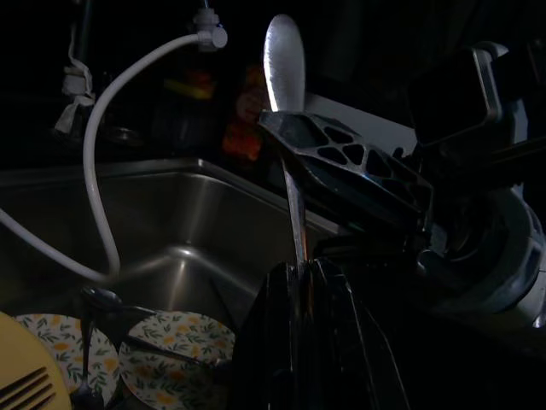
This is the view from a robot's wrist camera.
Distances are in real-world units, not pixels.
how far is it point (x=81, y=344) to point (x=63, y=308)
=> 0.066 m.
How long would a straight line from point (x=507, y=248) to point (x=170, y=171) be?
=> 0.565 m.
Give the depth of point (x=63, y=308) relative to the camera.
=> 0.484 m.
Estimate the extra distance from the camera to point (x=170, y=171) compared with point (x=262, y=123).
=> 0.515 m.
Out of point (x=81, y=344) and point (x=276, y=370), which is closer in?
=> Point (x=276, y=370).
what is distance of point (x=507, y=248) to the camera
=> 0.144 m.
